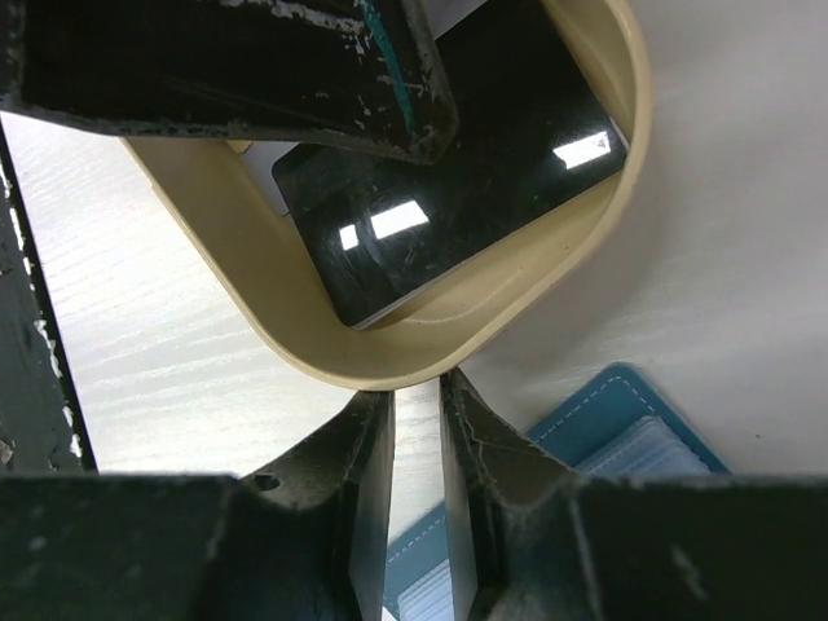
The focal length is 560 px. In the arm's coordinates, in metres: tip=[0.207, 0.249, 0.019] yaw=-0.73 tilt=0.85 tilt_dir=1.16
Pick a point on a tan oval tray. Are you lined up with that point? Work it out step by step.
Tan oval tray: pixel (388, 356)
Where the gripper would land if lowered straight down: (432, 366)
Offset right in the picture ≈ -0.002 m
Offset up in the picture ≈ 0.007 m
Picture right, in the arm's axes = (cos(yaw), sin(yaw)) = (cos(-0.73), sin(-0.73)) = (0.745, -0.667)
Picture up, in the arm's axes = (-sin(yaw), cos(yaw)) = (0.667, 0.745)
Move = offset right × picture right + offset up × picture up = -0.002 × (0.745, -0.667) + 0.007 × (0.667, 0.745) = (0.003, 0.007) m
Goal = tip + move = (0.207, 0.249) + (0.003, 0.007) = (0.210, 0.256) m
Length of the move = √(0.003² + 0.007²) = 0.008 m
Lined up (within 0.02 m)? 0.008 < 0.02, so yes
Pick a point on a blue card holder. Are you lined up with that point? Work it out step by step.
Blue card holder: pixel (616, 432)
Where the gripper would land if lowered straight down: (432, 366)
Offset right in the picture ≈ 0.050 m
Offset up in the picture ≈ -0.013 m
Picture right, in the arm's axes = (cos(yaw), sin(yaw)) = (cos(-0.73), sin(-0.73)) = (0.745, -0.667)
Picture up, in the arm's axes = (-sin(yaw), cos(yaw)) = (0.667, 0.745)
Move = offset right × picture right + offset up × picture up = 0.050 × (0.745, -0.667) + (-0.013) × (0.667, 0.745) = (0.029, -0.043) m
Goal = tip + move = (0.207, 0.249) + (0.029, -0.043) = (0.236, 0.206) m
Length of the move = √(0.029² + (-0.043)²) = 0.052 m
Lined up (within 0.02 m)? 0.052 ≥ 0.02, so no
